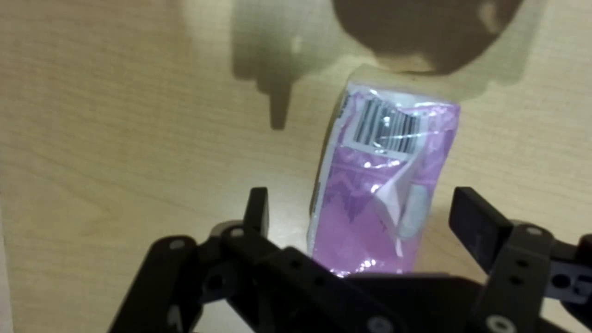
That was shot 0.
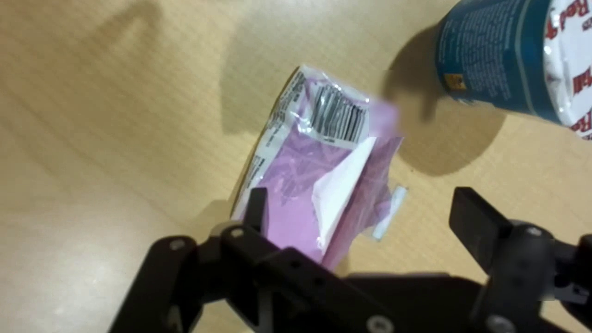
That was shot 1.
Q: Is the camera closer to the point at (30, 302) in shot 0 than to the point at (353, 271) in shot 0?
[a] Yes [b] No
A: b
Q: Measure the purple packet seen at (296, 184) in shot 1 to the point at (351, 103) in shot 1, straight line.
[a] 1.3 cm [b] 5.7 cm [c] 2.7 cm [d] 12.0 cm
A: b
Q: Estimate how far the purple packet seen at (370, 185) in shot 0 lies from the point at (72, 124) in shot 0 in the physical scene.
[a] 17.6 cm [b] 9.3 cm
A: a
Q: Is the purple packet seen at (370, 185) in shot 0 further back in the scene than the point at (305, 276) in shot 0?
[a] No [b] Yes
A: b
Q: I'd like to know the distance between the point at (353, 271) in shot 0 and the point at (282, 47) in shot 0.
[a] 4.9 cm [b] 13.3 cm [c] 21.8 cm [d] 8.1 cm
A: b
